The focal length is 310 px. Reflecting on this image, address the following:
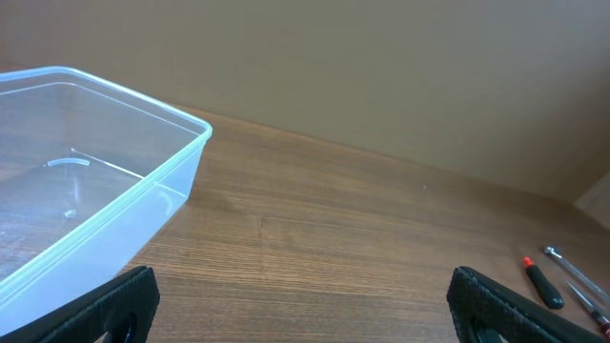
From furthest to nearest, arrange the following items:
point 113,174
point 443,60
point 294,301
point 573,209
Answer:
point 573,209 → point 443,60 → point 113,174 → point 294,301

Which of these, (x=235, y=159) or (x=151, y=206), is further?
(x=235, y=159)

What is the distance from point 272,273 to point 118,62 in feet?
1.462

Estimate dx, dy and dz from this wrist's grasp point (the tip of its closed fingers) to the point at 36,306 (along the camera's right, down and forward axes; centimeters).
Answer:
(-14.5, 3.9, 7.1)

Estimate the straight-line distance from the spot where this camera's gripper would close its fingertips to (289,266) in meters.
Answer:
0.248

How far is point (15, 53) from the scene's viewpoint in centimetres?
48.6

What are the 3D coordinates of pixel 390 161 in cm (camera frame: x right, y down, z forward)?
(18.7, -2.6, 68.1)

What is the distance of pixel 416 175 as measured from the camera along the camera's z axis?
0.666 meters

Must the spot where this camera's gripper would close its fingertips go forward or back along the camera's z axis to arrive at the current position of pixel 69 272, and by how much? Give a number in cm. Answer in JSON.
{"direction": "forward", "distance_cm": 8.7}

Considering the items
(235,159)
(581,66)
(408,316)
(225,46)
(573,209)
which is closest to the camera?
(408,316)

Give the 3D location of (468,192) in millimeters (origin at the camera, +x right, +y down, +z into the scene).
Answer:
(362, 44, 683)

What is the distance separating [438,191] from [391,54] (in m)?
0.289

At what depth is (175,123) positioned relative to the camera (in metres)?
0.324

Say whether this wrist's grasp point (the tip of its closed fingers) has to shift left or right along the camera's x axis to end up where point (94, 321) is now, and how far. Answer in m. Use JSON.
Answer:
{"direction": "left", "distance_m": 0.046}

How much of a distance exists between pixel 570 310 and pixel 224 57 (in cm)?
66.3

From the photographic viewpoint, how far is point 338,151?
63.3 centimetres

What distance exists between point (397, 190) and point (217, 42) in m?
0.411

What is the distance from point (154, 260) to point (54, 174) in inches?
6.25

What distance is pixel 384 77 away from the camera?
599 mm

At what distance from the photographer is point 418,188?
0.617 m

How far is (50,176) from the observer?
12.78 inches

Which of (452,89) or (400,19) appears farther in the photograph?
(452,89)

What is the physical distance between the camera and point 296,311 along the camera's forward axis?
0.290m

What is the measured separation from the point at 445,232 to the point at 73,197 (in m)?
0.511

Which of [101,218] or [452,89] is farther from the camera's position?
[452,89]

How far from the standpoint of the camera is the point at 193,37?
0.509m

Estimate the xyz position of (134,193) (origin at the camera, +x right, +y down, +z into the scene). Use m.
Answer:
(-0.120, 0.015, 0.216)
